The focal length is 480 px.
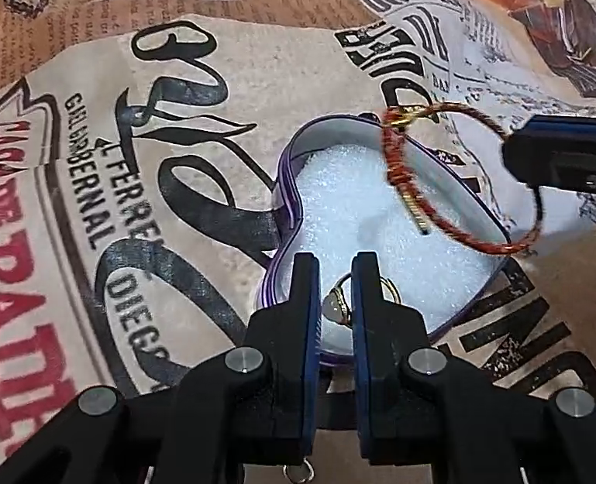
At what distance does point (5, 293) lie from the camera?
0.556 feet

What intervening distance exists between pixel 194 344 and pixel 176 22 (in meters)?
0.211

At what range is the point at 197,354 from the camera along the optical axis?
18.3 centimetres

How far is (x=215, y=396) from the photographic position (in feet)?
0.252

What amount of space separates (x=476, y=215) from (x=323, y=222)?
6.6cm

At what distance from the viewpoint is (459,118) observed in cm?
27.2

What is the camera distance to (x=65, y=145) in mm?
245

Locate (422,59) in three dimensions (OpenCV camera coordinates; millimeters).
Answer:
(78, -113, 274)

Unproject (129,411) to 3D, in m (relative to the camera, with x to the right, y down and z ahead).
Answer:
(-0.030, 0.031, 0.078)

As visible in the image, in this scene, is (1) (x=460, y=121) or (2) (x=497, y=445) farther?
(1) (x=460, y=121)

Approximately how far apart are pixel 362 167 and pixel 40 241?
14.5 centimetres

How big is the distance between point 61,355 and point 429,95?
9.28 inches

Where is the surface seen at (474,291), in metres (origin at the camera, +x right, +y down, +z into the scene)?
(0.067, 0.021, 0.175)

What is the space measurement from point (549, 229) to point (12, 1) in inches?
16.31

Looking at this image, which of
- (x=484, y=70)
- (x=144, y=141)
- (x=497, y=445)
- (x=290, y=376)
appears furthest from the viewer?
(x=484, y=70)

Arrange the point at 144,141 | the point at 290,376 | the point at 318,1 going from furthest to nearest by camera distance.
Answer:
the point at 318,1, the point at 144,141, the point at 290,376

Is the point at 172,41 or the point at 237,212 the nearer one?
the point at 237,212

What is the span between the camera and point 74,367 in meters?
0.166

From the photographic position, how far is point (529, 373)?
170mm

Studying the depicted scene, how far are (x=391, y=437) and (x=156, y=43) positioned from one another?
27.8 centimetres

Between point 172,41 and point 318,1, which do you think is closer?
point 172,41

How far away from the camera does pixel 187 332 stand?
187 mm

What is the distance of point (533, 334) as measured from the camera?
7.17 inches
